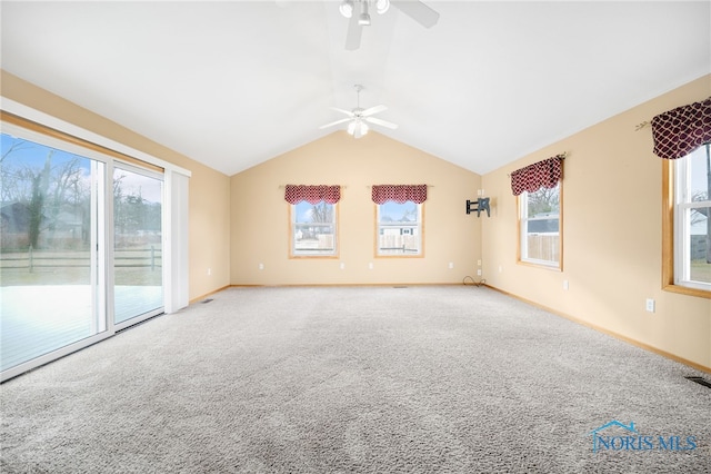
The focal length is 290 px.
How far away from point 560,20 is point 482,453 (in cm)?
312

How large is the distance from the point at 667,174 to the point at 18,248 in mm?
5578

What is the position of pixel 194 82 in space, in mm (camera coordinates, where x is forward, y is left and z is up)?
(3066, 1695, 1625)

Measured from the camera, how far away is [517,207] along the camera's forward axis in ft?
16.4

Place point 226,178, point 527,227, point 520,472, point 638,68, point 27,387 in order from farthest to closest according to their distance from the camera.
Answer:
point 226,178
point 527,227
point 638,68
point 27,387
point 520,472

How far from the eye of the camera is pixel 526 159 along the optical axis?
4.73 metres

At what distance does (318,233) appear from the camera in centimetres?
626

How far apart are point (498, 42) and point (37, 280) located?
465 cm

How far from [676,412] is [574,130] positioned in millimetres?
3172

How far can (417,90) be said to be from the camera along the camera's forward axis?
3.99 meters

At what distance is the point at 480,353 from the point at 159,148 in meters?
4.63

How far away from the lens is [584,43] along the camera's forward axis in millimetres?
2455

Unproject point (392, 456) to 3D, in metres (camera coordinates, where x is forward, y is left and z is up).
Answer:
(1.41, -0.18, -1.06)

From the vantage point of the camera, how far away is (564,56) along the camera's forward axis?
2.65m

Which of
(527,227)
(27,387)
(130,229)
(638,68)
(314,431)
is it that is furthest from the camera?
(527,227)

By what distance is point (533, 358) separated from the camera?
2.52m

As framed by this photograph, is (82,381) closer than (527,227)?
Yes

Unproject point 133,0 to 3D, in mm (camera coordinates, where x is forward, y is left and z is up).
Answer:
(2070, 1580, 1683)

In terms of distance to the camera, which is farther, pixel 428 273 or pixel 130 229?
pixel 428 273

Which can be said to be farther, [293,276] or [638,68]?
[293,276]

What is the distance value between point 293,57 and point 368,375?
335cm

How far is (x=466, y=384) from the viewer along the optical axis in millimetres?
2088

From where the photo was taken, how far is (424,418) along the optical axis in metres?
1.70
